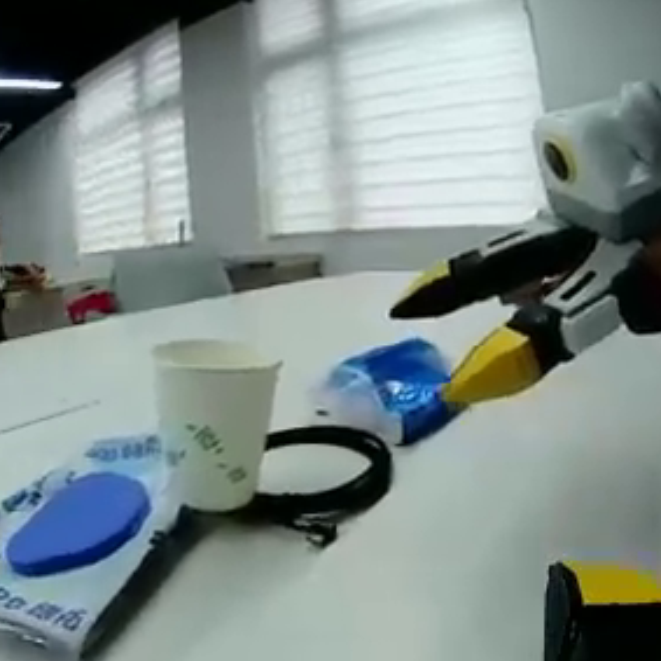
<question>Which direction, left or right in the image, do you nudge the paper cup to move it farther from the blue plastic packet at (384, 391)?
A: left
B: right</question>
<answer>A</answer>
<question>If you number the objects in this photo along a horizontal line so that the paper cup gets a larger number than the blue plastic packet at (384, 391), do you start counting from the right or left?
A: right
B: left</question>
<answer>A</answer>
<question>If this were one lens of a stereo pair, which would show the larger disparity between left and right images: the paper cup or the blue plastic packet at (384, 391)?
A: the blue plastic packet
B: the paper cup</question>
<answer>B</answer>
